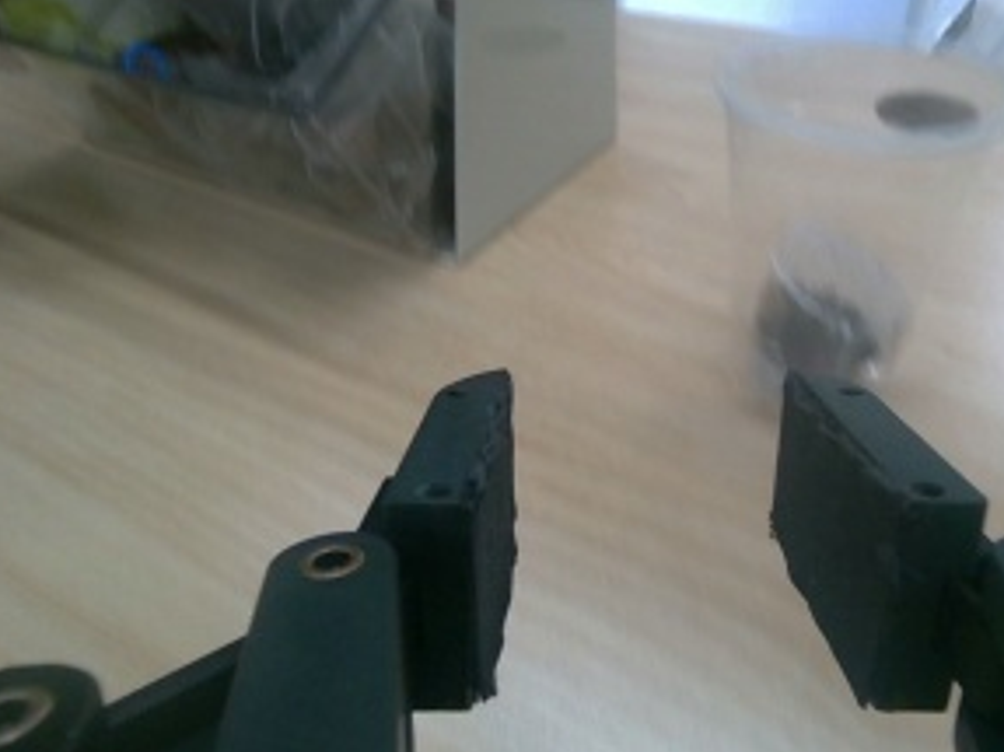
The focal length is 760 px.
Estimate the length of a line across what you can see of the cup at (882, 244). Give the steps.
True span ≈ 8.9 cm
Endpoints: (867, 47), (891, 360)
Apparent span = √((891 − 867)² + (360 − 47)²) = 314 px
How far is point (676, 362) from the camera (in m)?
0.250
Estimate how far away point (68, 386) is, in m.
0.257
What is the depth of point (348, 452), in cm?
22.8
